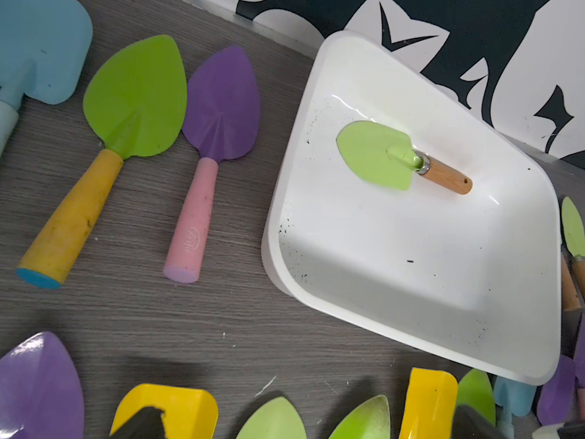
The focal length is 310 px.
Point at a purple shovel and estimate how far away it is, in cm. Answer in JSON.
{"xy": [221, 126], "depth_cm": 29.0}
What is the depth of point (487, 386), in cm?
36.6
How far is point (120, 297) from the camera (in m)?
0.24
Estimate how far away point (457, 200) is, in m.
0.41
